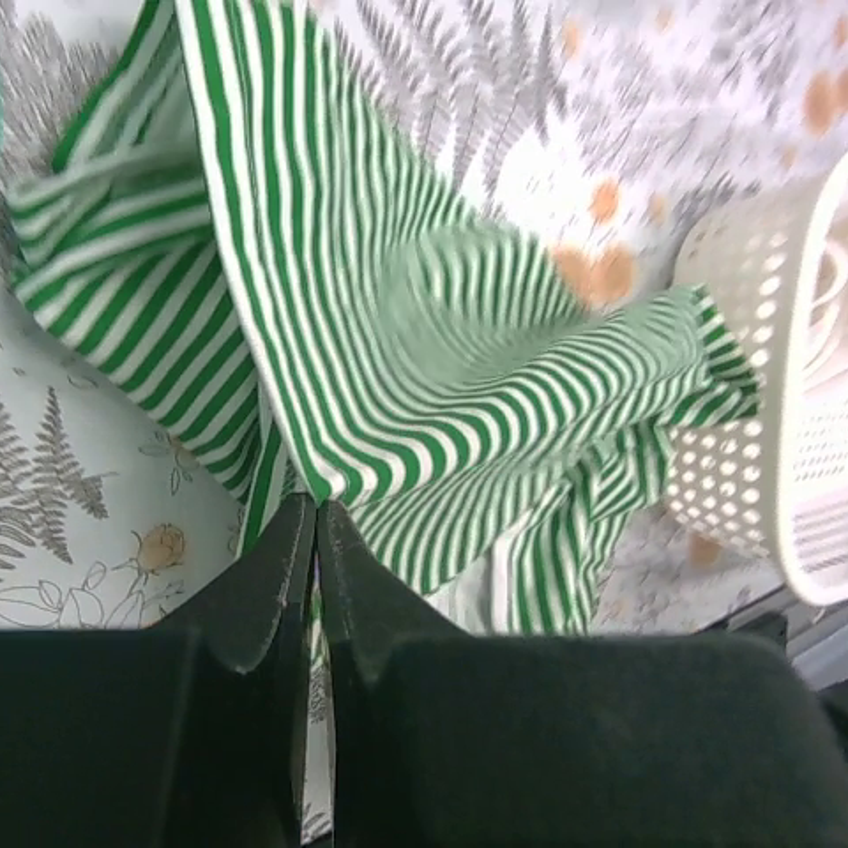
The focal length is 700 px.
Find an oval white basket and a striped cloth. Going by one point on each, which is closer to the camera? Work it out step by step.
Oval white basket: at (824, 463), depth ≈ 52.1 cm
Striped cloth: at (235, 239), depth ≈ 18.3 cm
Comparison: 18.3 < 52.1
Closer to the camera: striped cloth
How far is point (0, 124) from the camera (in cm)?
21.3
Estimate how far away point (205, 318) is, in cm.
20.0
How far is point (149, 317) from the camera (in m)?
0.197
